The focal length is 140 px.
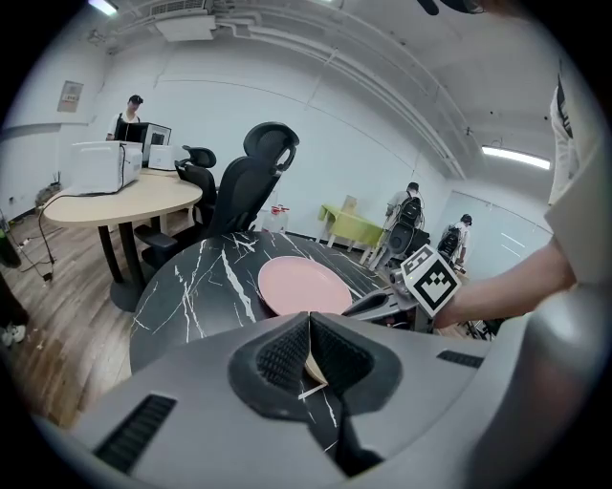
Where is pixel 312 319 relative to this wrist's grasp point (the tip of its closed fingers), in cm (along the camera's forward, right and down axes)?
(-1.1, -0.4, 0.2)

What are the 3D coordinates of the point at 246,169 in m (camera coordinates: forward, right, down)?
(0.388, -0.182, -0.226)

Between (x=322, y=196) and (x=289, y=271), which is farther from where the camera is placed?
(x=322, y=196)

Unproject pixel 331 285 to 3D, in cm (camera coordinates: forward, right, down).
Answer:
(41.8, 7.3, 12.1)

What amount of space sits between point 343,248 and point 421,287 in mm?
2745

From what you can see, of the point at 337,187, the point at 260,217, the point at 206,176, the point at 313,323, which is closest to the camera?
the point at 313,323

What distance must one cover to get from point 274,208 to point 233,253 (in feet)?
4.993

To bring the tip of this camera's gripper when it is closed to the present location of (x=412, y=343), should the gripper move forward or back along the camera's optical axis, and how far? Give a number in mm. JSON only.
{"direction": "back", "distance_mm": 61}

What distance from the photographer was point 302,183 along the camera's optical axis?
215.3cm

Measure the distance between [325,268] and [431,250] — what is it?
315 mm

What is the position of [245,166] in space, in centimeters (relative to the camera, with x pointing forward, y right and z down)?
(37.8, -18.2, -23.1)

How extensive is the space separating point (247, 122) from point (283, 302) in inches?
93.52

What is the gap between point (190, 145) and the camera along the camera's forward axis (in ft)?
4.960

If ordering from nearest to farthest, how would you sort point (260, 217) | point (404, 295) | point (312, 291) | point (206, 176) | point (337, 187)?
point (404, 295)
point (312, 291)
point (206, 176)
point (260, 217)
point (337, 187)

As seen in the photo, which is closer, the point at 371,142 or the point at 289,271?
the point at 289,271

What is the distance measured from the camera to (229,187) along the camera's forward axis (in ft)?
1.258

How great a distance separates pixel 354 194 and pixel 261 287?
98.99 inches

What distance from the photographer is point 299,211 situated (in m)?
2.352

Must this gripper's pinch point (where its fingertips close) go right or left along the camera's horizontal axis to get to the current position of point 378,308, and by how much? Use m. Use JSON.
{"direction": "right", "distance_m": 0.107}

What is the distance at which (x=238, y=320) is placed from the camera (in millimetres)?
240

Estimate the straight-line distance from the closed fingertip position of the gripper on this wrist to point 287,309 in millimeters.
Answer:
211

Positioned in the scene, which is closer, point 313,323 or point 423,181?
point 313,323

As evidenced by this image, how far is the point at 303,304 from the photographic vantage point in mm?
331

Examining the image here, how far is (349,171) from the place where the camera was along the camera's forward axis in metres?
2.208

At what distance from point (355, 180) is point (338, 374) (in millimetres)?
2653

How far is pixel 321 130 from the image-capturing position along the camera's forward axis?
6.028ft

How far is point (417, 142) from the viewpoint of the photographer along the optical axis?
2.152 meters
